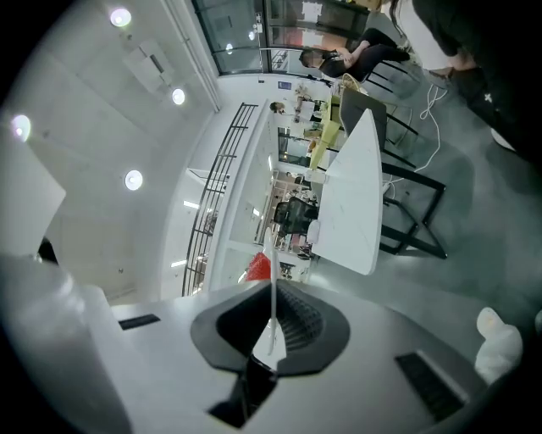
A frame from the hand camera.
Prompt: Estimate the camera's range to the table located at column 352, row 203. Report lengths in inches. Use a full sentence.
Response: In this image, the depth of the table located at column 352, row 203 is roughly 19.8 in.

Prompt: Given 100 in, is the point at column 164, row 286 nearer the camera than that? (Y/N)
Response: N.

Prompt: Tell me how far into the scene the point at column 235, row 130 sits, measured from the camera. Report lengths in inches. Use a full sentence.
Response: The point at column 235, row 130 is at a depth of 166.6 in.

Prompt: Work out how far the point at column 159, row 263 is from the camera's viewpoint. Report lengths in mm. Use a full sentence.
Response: The point at column 159, row 263 has a depth from the camera of 3678 mm.

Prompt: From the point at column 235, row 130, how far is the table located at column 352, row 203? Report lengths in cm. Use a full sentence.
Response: The straight-line distance between the point at column 235, row 130 and the table located at column 352, row 203 is 526.5 cm.

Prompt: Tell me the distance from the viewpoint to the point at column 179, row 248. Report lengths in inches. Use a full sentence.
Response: In camera coordinates, the point at column 179, row 248 has a depth of 217.8 in.

